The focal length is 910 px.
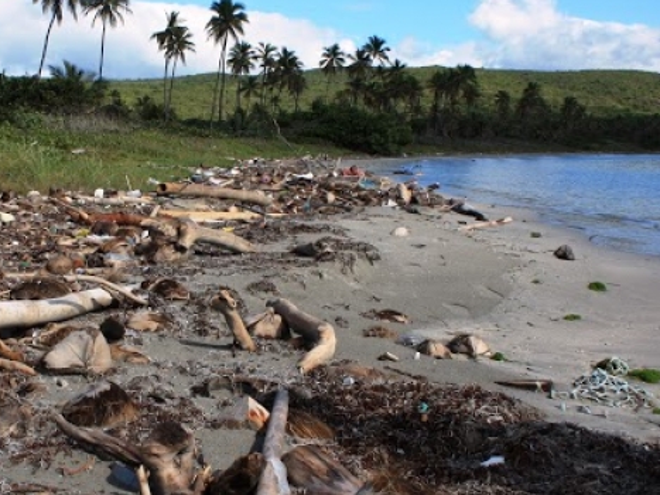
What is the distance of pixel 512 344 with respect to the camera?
662 centimetres

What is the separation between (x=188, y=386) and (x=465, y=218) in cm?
1288

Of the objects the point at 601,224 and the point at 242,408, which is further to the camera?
the point at 601,224

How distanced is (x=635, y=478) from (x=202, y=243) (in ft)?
19.4

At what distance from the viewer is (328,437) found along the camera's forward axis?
12.7 ft

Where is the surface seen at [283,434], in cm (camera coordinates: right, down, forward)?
(-19, 75, 364)

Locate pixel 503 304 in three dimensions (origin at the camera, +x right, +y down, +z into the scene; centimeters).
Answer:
(153, 51, 836)

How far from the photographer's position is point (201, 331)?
5.51 meters

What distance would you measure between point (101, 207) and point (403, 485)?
9.13 metres

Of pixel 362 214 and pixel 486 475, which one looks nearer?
pixel 486 475

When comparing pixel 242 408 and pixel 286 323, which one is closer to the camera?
pixel 242 408

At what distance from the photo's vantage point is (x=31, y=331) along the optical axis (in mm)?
4939

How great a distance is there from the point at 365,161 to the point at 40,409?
4599cm

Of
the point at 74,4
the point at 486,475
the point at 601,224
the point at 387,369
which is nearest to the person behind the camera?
the point at 486,475

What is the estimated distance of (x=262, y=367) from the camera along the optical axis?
4843mm

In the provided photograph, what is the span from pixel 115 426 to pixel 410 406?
139 centimetres

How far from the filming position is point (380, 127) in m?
60.1

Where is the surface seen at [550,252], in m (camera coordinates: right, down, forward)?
(2.93, 0.07, 12.64)

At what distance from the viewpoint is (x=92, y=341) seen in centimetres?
450

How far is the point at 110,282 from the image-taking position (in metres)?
6.25

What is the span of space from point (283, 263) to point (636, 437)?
431 cm

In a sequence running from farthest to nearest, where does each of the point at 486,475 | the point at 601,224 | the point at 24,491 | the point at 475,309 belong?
the point at 601,224 → the point at 475,309 → the point at 486,475 → the point at 24,491

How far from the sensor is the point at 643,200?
83.8ft
